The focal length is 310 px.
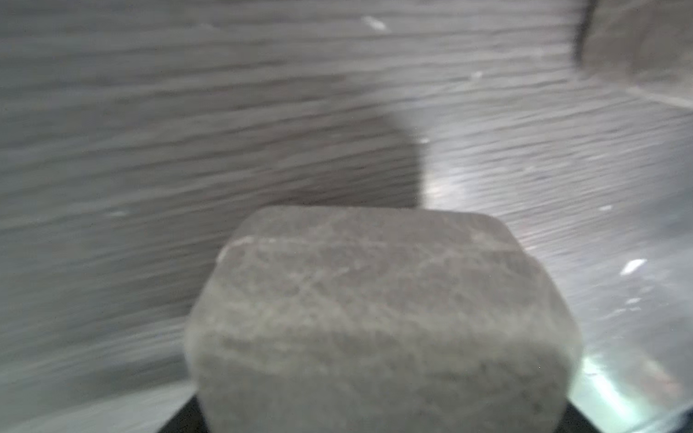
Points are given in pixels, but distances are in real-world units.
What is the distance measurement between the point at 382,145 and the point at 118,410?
10.0 centimetres

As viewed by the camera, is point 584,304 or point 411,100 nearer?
point 411,100

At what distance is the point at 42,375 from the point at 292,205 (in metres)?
0.071

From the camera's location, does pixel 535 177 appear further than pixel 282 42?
Yes

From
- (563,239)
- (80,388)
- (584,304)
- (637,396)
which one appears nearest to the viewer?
(80,388)

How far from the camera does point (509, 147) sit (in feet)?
0.279

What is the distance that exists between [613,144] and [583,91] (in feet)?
0.088

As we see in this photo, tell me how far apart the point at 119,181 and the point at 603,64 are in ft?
0.376

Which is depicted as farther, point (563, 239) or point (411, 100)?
point (563, 239)

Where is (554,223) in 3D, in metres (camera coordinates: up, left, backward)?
(-0.002, -0.075, -0.106)

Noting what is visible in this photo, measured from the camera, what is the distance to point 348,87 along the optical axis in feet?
0.219

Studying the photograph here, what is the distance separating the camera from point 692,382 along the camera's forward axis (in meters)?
0.244

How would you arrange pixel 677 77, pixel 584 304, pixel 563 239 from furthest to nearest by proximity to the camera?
pixel 584 304
pixel 563 239
pixel 677 77

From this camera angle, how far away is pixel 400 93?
0.070 metres

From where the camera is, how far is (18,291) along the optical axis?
72mm

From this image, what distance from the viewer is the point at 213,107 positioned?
6.3 cm

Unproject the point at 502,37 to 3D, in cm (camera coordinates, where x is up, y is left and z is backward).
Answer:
(4.1, -3.8, -6.9)

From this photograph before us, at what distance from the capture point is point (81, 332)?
0.264 ft

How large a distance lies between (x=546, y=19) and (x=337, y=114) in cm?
5.6

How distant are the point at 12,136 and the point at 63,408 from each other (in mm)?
69

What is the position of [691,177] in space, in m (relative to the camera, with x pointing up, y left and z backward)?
(0.015, -0.142, -0.116)

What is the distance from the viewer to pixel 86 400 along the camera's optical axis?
0.297 ft

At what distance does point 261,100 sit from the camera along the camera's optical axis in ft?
0.211
